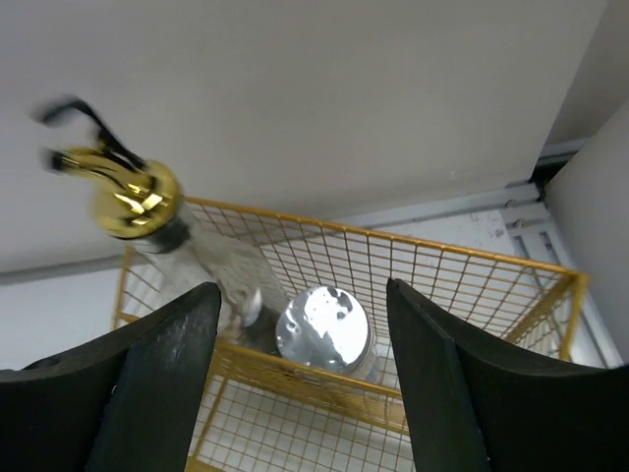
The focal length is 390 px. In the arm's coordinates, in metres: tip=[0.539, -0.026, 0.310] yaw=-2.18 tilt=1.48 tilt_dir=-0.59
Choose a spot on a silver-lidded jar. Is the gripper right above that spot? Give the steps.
Silver-lidded jar: at (324, 331)
Going straight down, the gripper lands at: (335, 363)
Offset right in the image ≈ -0.007 m
Offset up in the image ≈ 0.020 m
Image right, in the arm's axes = (cos(yaw), sin(yaw)) = (cos(-2.18), sin(-2.18)) = (-0.572, -0.820)
Image up, in the arm's axes = (-sin(yaw), cos(yaw)) = (0.820, -0.572)
Move = offset right × image right + offset up × image up = -0.007 × (-0.572, -0.820) + 0.020 × (0.820, -0.572) = (0.020, -0.006) m
Target = tip + move = (0.539, -0.026) + (0.020, -0.006) = (0.559, -0.032) m
Distance to move = √(0.020² + (-0.006)²) = 0.021 m
Lined up (within 0.02 m)? 0.021 ≥ 0.02, so no
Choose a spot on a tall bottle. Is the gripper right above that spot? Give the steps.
Tall bottle: at (141, 208)
Going straight down, the gripper lands at: (335, 363)
Offset right in the image ≈ -0.060 m
Offset up in the image ≈ 0.026 m
Image right, in the arm's axes = (cos(yaw), sin(yaw)) = (cos(-2.18), sin(-2.18)) = (-0.572, -0.820)
Image up, in the arm's axes = (-sin(yaw), cos(yaw)) = (0.820, -0.572)
Move = offset right × image right + offset up × image up = -0.060 × (-0.572, -0.820) + 0.026 × (0.820, -0.572) = (0.056, 0.034) m
Target = tip + move = (0.539, -0.026) + (0.056, 0.034) = (0.595, 0.008) m
Distance to move = √(0.056² + 0.034²) = 0.066 m
Lined up (within 0.02 m)? 0.066 ≥ 0.02, so no
